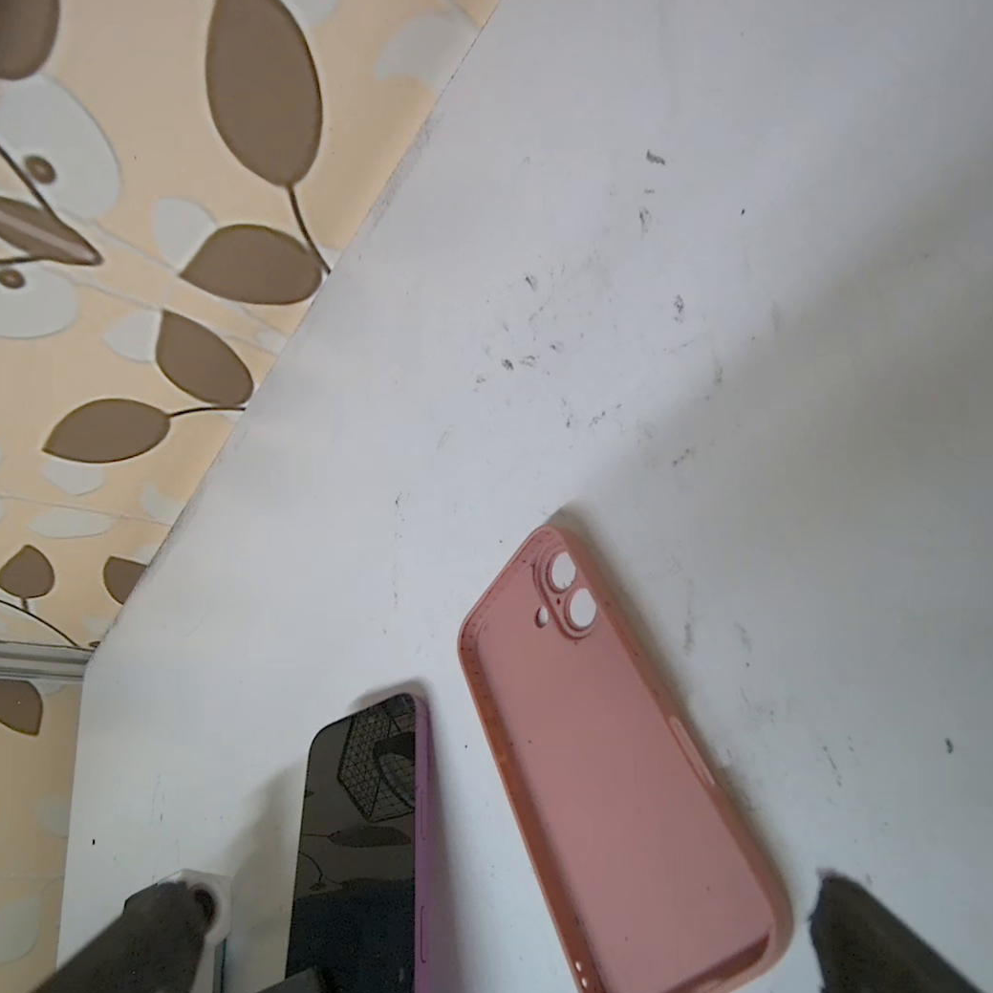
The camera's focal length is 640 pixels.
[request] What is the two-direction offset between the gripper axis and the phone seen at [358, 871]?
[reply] left: 61 millimetres, then down: 151 millimetres
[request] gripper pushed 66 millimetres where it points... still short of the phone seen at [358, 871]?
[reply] yep
